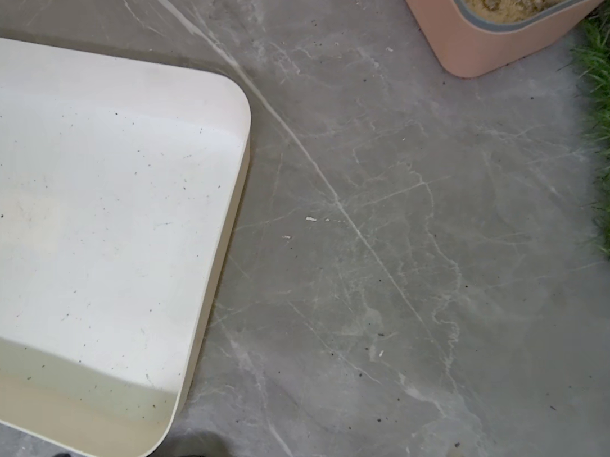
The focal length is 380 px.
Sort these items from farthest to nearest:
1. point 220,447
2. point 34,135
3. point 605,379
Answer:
point 34,135 → point 605,379 → point 220,447

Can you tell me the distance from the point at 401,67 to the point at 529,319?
0.16 meters

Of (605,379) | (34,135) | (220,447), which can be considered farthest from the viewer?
(34,135)

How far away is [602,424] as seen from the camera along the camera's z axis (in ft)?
0.69

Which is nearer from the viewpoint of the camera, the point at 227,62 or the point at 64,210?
the point at 64,210

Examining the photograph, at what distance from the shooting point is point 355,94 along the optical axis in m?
0.25

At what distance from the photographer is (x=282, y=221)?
0.23 m

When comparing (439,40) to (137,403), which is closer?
(137,403)

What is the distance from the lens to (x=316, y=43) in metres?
0.26

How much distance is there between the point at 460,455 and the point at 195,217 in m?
0.19

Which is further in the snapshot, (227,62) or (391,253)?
(227,62)

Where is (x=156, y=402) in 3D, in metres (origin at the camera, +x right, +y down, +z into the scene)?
(-0.084, 0.092, 0.198)

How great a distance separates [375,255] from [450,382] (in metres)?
0.07

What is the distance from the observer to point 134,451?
16.5 centimetres

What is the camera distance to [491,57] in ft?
0.78

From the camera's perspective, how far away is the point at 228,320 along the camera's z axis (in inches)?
8.39

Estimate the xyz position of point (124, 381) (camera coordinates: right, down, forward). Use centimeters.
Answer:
(-10.4, 8.3, 20.0)

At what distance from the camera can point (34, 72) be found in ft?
0.77

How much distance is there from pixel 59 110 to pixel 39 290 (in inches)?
4.57

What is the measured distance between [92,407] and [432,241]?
0.704ft

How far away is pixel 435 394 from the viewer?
209 millimetres

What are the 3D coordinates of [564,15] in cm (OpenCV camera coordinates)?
(12.8, -9.9, 22.4)

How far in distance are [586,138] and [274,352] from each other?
212 mm
